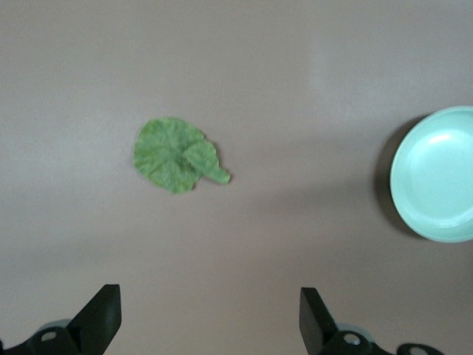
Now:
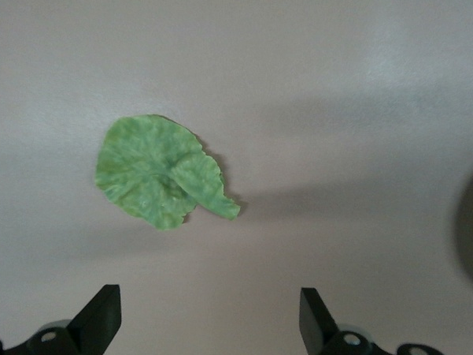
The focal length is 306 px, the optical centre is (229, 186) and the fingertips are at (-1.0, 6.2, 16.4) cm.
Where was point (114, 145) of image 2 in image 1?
[145, 138]
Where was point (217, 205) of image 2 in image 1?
[215, 174]
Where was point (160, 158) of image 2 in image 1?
[176, 145]
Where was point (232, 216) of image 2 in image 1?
[225, 182]
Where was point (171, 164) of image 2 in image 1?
[183, 149]
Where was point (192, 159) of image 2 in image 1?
[197, 145]
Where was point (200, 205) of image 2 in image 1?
[203, 177]
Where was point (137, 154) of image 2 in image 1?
[160, 144]
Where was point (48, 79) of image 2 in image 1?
[101, 96]
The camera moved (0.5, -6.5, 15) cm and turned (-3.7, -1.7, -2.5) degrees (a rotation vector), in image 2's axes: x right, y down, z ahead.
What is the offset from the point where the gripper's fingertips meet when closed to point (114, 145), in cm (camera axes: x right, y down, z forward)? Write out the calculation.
In image 1: (145, 138)
Lens distortion: small
With the camera's turn undone = (145, 138) rotated by (3.7, 1.7, 2.5) degrees = (156, 115)
Disparity in x = 156 - 114 = 42 px
Pixels from centre = 156 - 229 = -73 px
Depth = (focal length · move right - pixels from centre · move ahead) / disparity = (306 · 0.5 - (-73) · 15) / 42 = (153 - (-1095)) / 42 = 1248 / 42 = 29.7 cm
Right of the camera = (x - centre x) · depth / focal length = (114 - 229) · 29.7 / 306 = -11.2 cm
Down from the camera = (y - centre y) · depth / focal length = (145 - 186) · 29.7 / 306 = -4.0 cm
From the fingertips = (right, down, depth) - fingertips = (-11.2, -4.0, 29.7) - (-1.0, 6.2, 16.4) = (-10.2, -10.2, 13.3) cm
Would the fingertips close on that exact spot? no
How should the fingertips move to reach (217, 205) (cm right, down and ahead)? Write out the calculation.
In image 1: (215, 174)
Lens distortion: small
With the camera's turn undone = (215, 174) rotated by (3.7, 1.7, 2.5) degrees = (225, 154)
Disparity in y = 154 - 205 = -51 px
Pixels from centre = 154 - 186 = -32 px
Depth = (focal length · move down - pixels from centre · move ahead) / disparity = (306 · (-6.5) - (-32) · 15) / (-51) = (-1989 - (-480)) / (-51) = -1509 / (-51) = 29.6 cm
Right of the camera = (x - centre x) · depth / focal length = (217 - 229) · 29.6 / 306 = -1.2 cm
Down from the camera = (y - centre y) · depth / focal length = (205 - 186) · 29.6 / 306 = 1.8 cm
From the fingertips = (right, down, depth) - fingertips = (-1.2, 1.8, 29.6) - (-1.0, 6.2, 16.4) = (-0.2, -4.4, 13.2) cm
Would the fingertips close on that exact spot? no
